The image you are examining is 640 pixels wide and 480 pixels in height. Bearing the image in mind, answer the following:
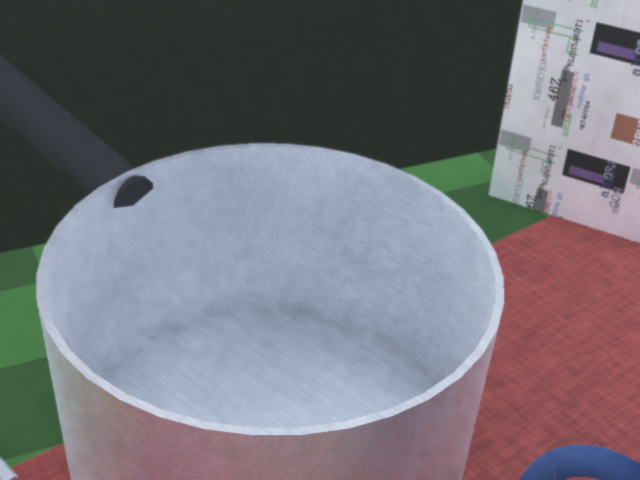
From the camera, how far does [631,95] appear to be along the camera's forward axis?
0.517m

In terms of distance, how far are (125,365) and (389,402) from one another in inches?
4.71

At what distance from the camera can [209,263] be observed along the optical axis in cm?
46.8

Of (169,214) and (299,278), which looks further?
(299,278)

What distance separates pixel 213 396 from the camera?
44.4 centimetres

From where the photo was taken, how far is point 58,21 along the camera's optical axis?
0.817 metres

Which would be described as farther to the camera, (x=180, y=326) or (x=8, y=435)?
(x=180, y=326)

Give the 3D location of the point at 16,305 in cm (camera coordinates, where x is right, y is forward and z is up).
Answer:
(-14.7, 49.3, -3.2)

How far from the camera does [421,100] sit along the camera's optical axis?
102.3 centimetres

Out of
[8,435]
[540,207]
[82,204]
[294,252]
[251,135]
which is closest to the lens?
[82,204]

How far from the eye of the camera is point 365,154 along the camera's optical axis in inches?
40.65

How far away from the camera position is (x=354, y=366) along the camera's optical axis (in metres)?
0.464

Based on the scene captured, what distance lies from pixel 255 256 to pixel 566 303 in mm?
162

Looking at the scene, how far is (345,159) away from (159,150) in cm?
51.5

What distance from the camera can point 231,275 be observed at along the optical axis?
0.476 meters

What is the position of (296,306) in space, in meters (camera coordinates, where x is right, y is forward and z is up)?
(-0.011, 0.490, -0.032)

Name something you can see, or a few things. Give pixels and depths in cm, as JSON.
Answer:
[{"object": "pot", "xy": [257, 311], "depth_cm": 49.1}]

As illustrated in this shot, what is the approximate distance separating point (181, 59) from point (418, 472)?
23.89 inches
